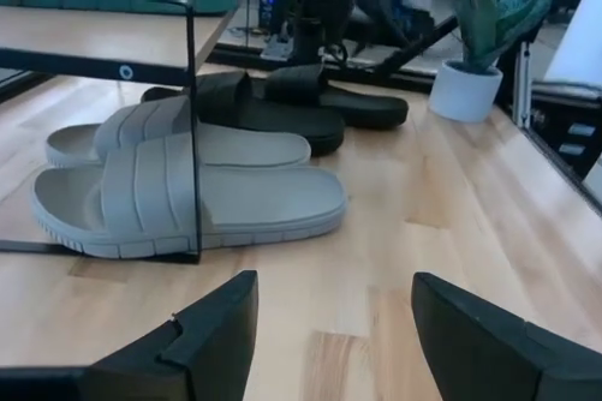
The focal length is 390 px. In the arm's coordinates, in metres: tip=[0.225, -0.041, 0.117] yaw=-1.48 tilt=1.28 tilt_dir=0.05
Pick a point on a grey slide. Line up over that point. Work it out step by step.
Grey slide: at (114, 205)
Spot straight below the gripper: below the image
Gap right in the image ~ -0.138 m
Gap up in the image ~ 0.160 m
Image right, in the arm's axes = (cos(yaw), sin(yaw)) = (cos(-1.48), sin(-1.48)) = (0.091, -0.996)
Image up, in the arm's axes = (-sin(yaw), cos(yaw)) = (0.996, 0.091)
Move = gap right * image right + gap up * image up = -0.138 * (0.091, -0.996) + 0.160 * (0.996, 0.091) = (0.147, 0.152) m
New position = tip + move = (0.225, -0.041) + (0.147, 0.152) = (0.372, 0.111) m
Distance to move = sqrt(0.147**2 + 0.152**2) = 0.211 m
Lined up before the move (within 0.02 m)? 0.211 >= 0.02, so no
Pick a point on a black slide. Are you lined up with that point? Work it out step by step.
Black slide: at (230, 107)
Spot straight below the gripper: below the image
Gap right in the image ~ -0.082 m
Gap up in the image ~ 0.357 m
Image right, in the arm's axes = (cos(yaw), sin(yaw)) = (cos(-1.48), sin(-1.48)) = (0.091, -0.996)
Image up, in the arm's axes = (-sin(yaw), cos(yaw)) = (0.996, 0.091)
Move = gap right * image right + gap up * image up = -0.082 * (0.091, -0.996) + 0.357 * (0.996, 0.091) = (0.348, 0.114) m
New position = tip + move = (0.225, -0.041) + (0.348, 0.114) = (0.573, 0.073) m
Distance to move = sqrt(0.348**2 + 0.114**2) = 0.366 m
Lined up (within 0.02 m)? 0.366 >= 0.02, so no
